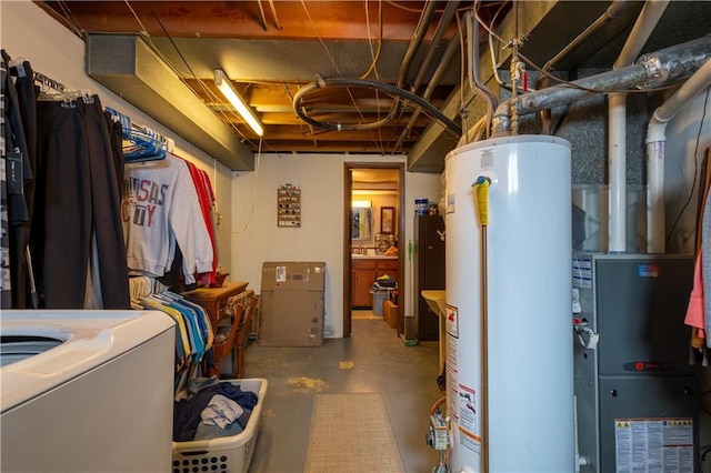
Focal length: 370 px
Query: Who's farther from the camera here, the white pvc pipe seen at <617, 171> or the ceiling light tube seen at <238, 101>?
A) the ceiling light tube
B) the white pvc pipe
Result: A)
Query: Check whether the distance from the camera to the cardboard box seen at <292, 304> exceeds 300 centimeters.
A) No
B) Yes
Result: B)
Query: which is deeper pixel <298, 268> or pixel <479, 353>
A) pixel <298, 268>
B) pixel <479, 353>
Result: A)
Query: Measure how far the ceiling light tube seen at <238, 101> and the white pvc pipe seen at <617, 171> are from each other.
A) 149 centimeters
B) 396 centimeters
C) 243 centimeters
Result: C)
Query: Give the depth of pixel <654, 305> relative to the camera.
A) 327 centimeters
B) 170 centimeters
C) 630 centimeters
D) 88 centimeters
Result: B)
Query: Tell me the distance from the viewpoint to pixel <70, 18>.
A) 132 centimeters
B) 207 centimeters
Result: B)
Query: Measure the straight-line distance from pixel <298, 268> to the cardboard box seen at <292, 304>.
A) 45 centimeters
B) 28 centimeters
Result: A)
